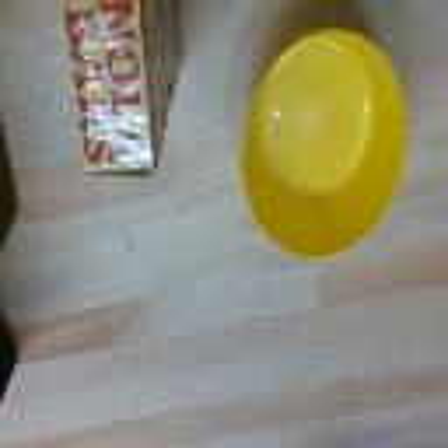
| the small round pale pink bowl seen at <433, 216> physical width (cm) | Not visible |
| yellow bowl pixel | <327, 138> |
